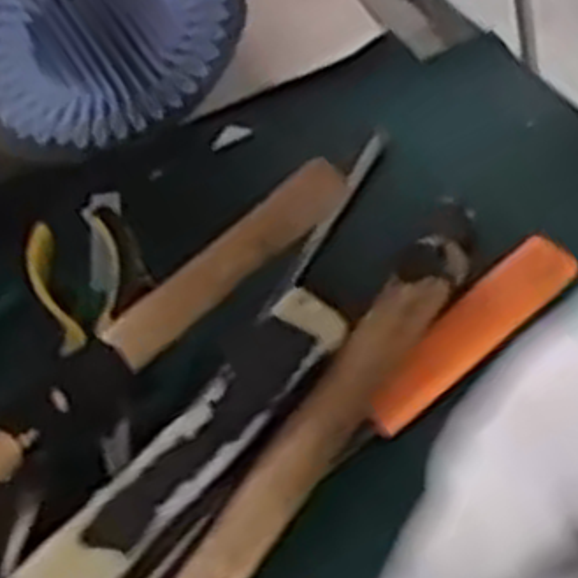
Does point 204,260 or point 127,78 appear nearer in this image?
point 204,260

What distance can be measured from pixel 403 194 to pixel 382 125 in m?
0.036

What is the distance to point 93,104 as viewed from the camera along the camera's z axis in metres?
0.686

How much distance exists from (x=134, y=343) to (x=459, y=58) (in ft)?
0.858

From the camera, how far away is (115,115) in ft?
2.281

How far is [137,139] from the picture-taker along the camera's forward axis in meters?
0.708

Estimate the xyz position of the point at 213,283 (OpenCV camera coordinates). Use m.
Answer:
(-0.033, -0.002, 0.578)

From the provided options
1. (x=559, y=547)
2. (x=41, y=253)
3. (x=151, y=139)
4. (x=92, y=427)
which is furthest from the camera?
(x=151, y=139)

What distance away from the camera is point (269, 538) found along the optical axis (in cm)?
51.1

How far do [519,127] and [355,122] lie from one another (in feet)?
0.278

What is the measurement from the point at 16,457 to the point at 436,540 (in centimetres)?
28.7

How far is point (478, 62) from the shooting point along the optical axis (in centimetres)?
70.2

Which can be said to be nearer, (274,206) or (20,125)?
(274,206)

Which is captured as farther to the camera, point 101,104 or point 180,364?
point 101,104

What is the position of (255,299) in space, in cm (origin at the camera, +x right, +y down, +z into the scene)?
(-1.5, 0.5, 58.9)

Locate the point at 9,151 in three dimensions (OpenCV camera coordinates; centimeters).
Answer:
(-14.2, -7.0, 67.4)

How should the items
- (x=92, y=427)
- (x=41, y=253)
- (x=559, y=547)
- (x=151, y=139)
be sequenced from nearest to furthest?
(x=559, y=547), (x=92, y=427), (x=41, y=253), (x=151, y=139)

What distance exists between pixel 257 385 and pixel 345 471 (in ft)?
0.167

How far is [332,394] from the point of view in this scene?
21.45 inches

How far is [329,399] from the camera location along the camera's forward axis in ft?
1.782

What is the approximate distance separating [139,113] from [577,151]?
0.230m

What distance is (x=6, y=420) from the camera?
0.545 m

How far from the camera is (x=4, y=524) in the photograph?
1.794ft
